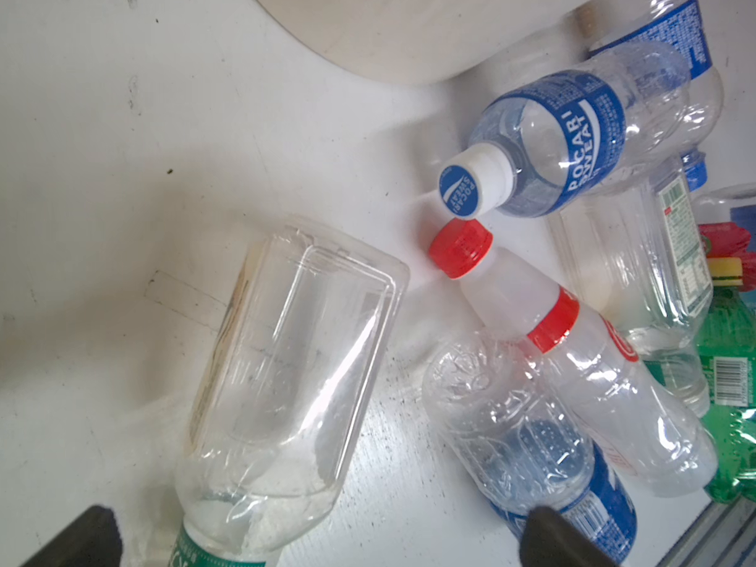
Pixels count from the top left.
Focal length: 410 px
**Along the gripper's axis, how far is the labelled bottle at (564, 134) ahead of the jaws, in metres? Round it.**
The labelled bottle at (564, 134) is 0.14 m ahead.

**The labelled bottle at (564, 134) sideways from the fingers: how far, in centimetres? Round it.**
Estimate: 11 cm to the right.

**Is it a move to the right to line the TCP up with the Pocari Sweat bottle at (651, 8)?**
yes

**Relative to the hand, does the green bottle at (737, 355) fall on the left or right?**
I'm going with right.

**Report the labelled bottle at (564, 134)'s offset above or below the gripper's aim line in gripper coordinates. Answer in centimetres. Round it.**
Go 6 cm up.

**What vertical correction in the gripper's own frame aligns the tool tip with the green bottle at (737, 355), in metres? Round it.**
You'd move 0.07 m down.

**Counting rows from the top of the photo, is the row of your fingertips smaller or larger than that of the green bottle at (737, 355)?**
The row number is larger for the fingertips.

